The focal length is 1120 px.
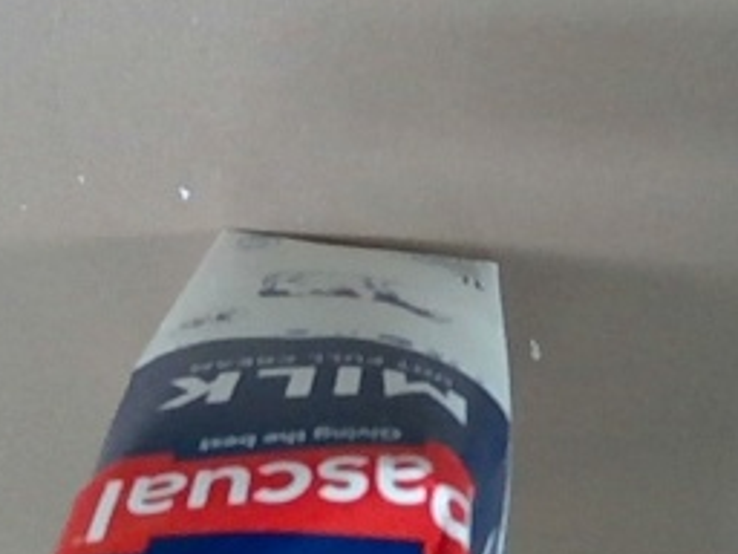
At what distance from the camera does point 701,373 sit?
1.004 feet

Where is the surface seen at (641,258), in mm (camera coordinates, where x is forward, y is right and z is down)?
(298, 73, -5)

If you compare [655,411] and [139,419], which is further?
[655,411]

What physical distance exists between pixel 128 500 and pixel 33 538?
206 mm

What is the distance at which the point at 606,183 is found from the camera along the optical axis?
0.293 metres

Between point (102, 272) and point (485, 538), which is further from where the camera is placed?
point (102, 272)

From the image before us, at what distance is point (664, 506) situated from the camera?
31.7 cm

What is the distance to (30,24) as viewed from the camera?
0.288 metres

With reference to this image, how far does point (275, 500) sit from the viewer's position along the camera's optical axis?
0.450 ft

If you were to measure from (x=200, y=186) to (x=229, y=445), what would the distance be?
6.17 inches

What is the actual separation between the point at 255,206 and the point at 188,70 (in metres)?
0.039

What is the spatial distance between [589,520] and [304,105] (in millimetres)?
142

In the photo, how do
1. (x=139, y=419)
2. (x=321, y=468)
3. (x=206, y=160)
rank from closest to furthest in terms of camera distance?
(x=321, y=468), (x=139, y=419), (x=206, y=160)

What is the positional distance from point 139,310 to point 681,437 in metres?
0.154

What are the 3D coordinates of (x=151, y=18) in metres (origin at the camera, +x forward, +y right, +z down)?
(0.286, -0.056, -0.066)

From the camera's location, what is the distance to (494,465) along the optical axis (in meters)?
0.167

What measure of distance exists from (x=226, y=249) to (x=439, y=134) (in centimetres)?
6.3

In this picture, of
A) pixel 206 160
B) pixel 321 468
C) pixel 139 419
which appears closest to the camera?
pixel 321 468

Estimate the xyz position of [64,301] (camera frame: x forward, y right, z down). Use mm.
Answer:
(309, -84, 7)

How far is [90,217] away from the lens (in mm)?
302

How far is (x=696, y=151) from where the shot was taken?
0.950 feet

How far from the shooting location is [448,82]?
0.287 m
